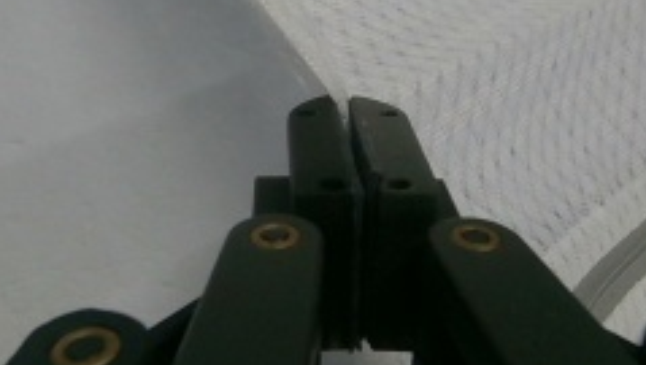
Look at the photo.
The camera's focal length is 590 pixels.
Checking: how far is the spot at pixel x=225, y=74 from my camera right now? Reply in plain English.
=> The spot at pixel x=225, y=74 has a depth from the camera of 138 millimeters.
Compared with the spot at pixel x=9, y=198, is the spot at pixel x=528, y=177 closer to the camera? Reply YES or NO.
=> NO
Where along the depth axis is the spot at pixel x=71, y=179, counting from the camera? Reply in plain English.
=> Measured from the camera, the spot at pixel x=71, y=179 is 117 millimeters away.
